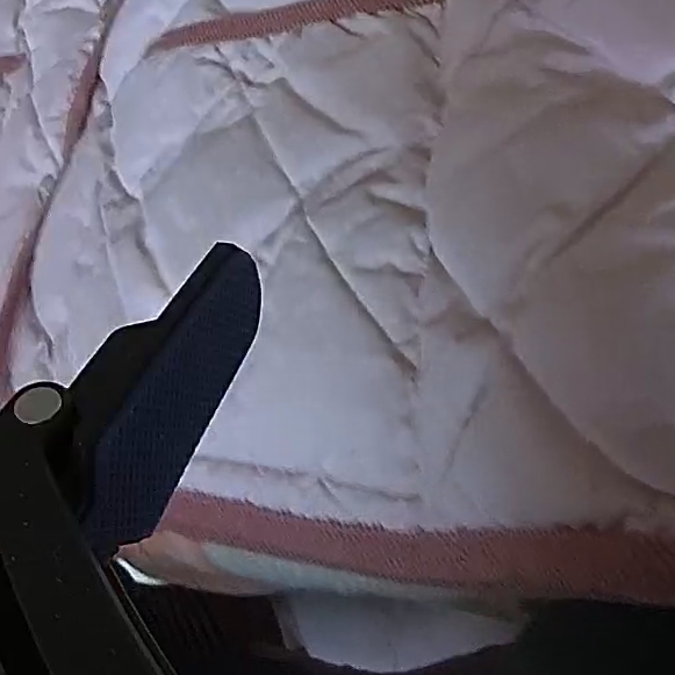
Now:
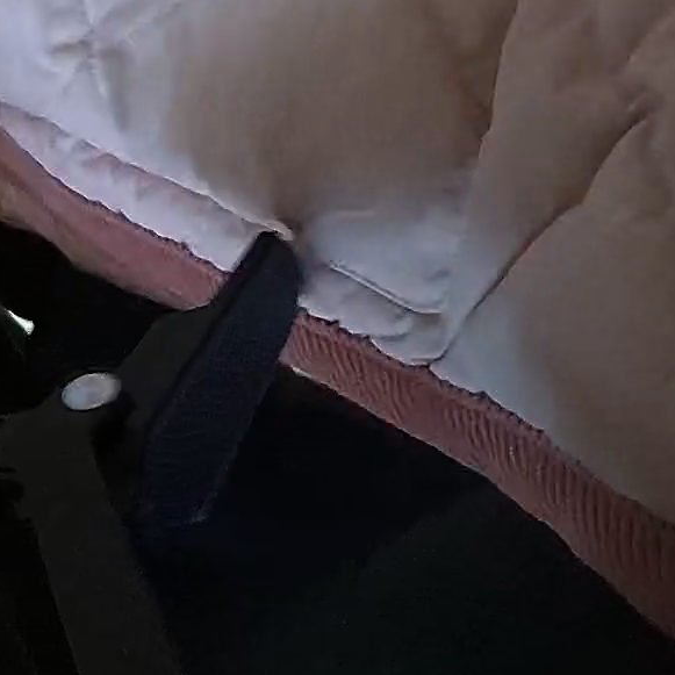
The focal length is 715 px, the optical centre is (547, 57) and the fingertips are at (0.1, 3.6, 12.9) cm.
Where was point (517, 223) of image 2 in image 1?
[452, 424]
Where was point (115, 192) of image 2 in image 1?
[195, 473]
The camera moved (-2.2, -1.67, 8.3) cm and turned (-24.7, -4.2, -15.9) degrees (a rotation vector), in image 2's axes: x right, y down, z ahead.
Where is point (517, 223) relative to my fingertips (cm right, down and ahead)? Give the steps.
Same point in image 1: (452, 424)
Lens distortion: too large to triangulate
Depth by eye ≈ 10.4 cm
Right of the camera = (x - centre x) · depth / focal length = (517 - 547) · 10.4 / 715 = -0.4 cm
Down from the camera = (y - centre y) · depth / focal length = (223 - 57) · 10.4 / 715 = 2.4 cm
From the fingertips = (right, down, depth) - fingertips = (-0.4, 2.4, 10.4) - (0.1, 3.6, 12.9) = (-0.5, -1.2, -2.5) cm
Between the fingers? maybe
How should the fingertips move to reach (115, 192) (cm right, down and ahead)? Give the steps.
Same point in image 1: (195, 473)
Lens distortion: too large to triangulate
Depth by eye ≈ 13.5 cm
Right of the camera ≈ -9.6 cm
Down from the camera ≈ 3.0 cm
From the fingertips = (right, down, depth) - fingertips = (-9.6, 3.0, 13.5) - (0.1, 3.6, 12.9) = (-9.7, -0.6, 0.6) cm
Between the fingers? no
